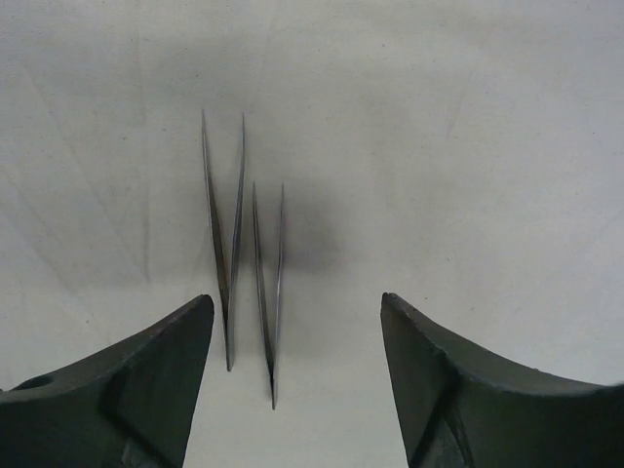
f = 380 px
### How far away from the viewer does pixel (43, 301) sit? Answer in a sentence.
Relative to the camera, pixel (43, 301) sits at a depth of 17.4 cm.

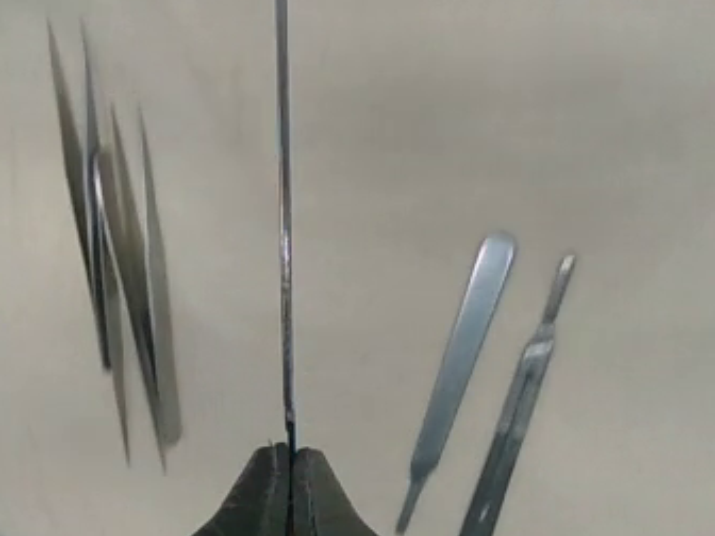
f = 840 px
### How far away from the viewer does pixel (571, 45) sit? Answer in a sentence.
Relative to the camera, pixel (571, 45) sits at a depth of 25.5 cm.

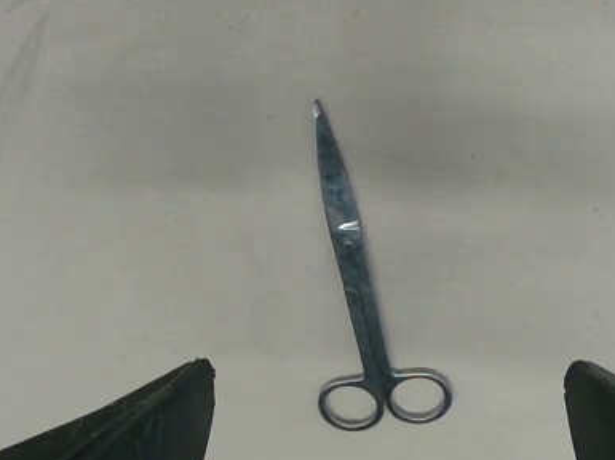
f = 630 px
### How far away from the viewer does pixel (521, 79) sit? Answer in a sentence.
Relative to the camera, pixel (521, 79) sits at a depth of 17.9 cm.

